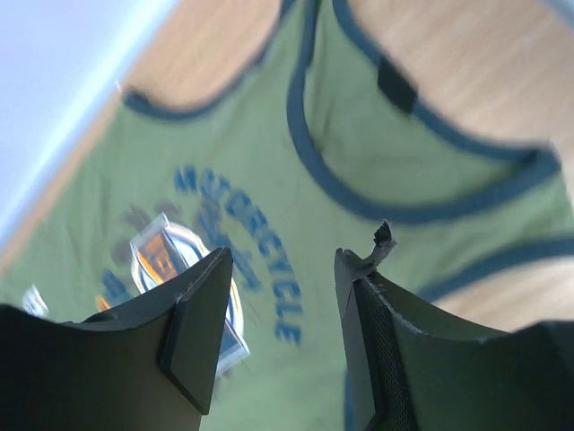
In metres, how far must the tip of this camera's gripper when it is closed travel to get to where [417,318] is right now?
0.080

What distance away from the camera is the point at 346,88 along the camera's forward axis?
0.300m

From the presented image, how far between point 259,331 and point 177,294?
0.901 feet

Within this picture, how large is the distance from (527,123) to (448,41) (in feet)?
0.276

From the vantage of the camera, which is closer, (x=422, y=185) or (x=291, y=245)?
(x=422, y=185)

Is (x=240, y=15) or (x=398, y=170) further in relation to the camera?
(x=240, y=15)

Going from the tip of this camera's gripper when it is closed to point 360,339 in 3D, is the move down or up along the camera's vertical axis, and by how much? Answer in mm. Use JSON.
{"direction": "down", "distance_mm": 18}

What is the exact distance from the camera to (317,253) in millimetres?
319

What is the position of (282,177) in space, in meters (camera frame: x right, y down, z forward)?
(-0.005, -0.035, 0.330)

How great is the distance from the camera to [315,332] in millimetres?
323

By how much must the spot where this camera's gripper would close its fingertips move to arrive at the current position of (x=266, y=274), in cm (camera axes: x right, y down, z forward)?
(-1.8, 3.9, 19.3)

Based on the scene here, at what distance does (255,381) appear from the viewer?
1.163ft

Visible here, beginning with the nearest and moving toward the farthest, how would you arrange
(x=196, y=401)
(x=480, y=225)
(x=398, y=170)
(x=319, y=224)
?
(x=196, y=401) < (x=480, y=225) < (x=398, y=170) < (x=319, y=224)

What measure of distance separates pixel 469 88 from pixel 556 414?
27.6 centimetres

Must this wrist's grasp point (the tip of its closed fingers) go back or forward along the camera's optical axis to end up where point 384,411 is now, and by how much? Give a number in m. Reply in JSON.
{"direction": "back", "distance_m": 0.071}

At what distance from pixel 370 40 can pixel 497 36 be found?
0.303ft

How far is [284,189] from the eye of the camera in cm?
33.0

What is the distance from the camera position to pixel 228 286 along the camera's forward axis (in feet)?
0.464

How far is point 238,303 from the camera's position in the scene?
0.359 meters

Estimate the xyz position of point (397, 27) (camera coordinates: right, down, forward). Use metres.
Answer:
(0.088, -0.151, 0.280)

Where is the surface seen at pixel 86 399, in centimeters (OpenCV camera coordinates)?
(-2.9, 2.7, 5.0)

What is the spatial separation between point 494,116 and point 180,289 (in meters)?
0.256

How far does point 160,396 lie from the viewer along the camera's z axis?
2.79 inches

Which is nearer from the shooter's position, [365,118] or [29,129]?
[365,118]

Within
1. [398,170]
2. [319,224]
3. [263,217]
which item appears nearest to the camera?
[398,170]

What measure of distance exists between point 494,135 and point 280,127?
0.177 m

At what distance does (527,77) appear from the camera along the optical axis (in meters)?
0.244
